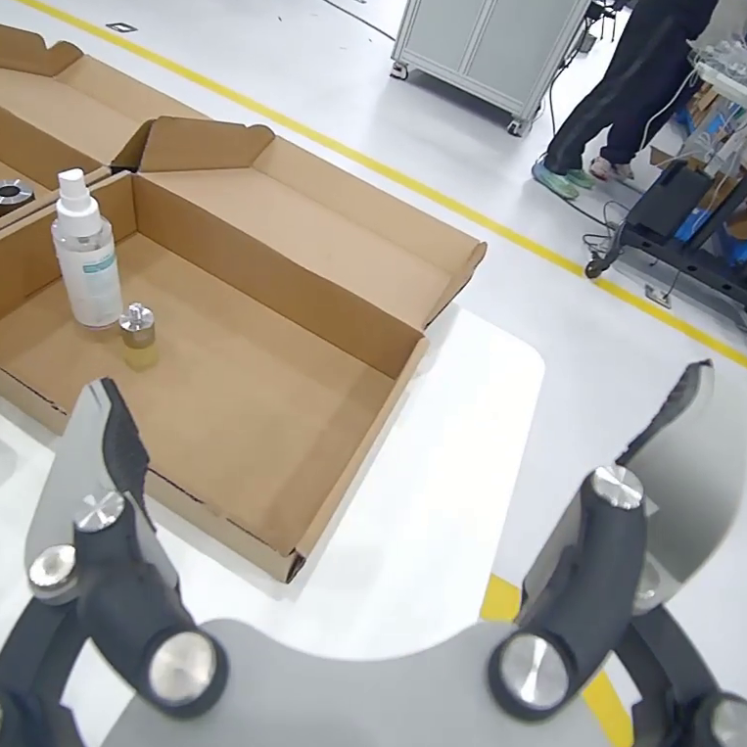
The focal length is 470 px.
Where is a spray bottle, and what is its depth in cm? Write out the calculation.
Location: (83, 250)
Endpoints: (57, 256), (114, 242)
Apparent size = sqrt((114 - 57)^2 + (256 - 242)^2) = 59 px
Real size: about 4.1 cm
Distance = focal length * real size / apparent size = 470 * 4.1 / 59 = 32.7 cm
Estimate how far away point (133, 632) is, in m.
0.066
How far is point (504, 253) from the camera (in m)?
1.753
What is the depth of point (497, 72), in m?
2.426
